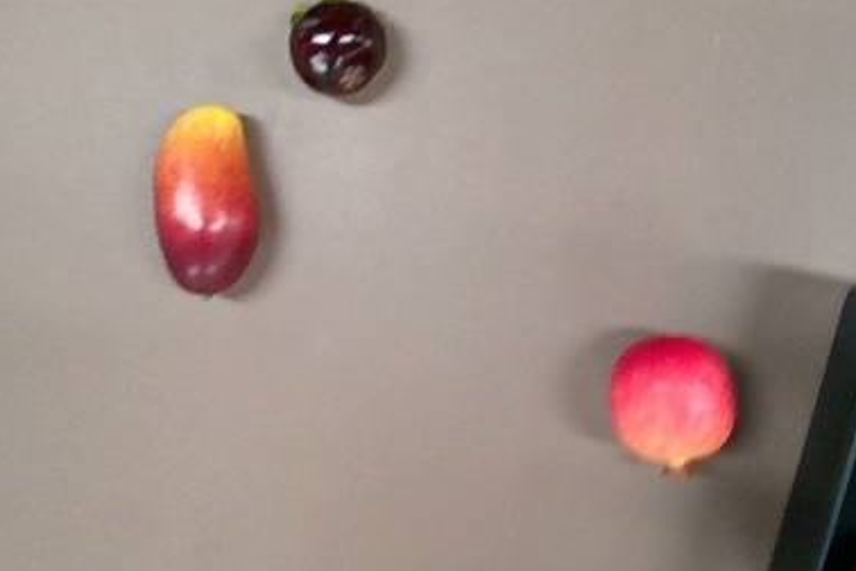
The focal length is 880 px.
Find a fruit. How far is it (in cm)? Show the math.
Pixel: (207, 207)
Endpoints: (206, 105), (206, 293)
Apparent size = 293 - 105 = 188 px
Real size: about 11.9 cm
Depth = focal length * real size / apparent size = 880 * 11.9 / 188 = 55.7 cm
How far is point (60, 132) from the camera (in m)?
0.61
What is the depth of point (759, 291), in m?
0.56
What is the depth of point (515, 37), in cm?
56.0
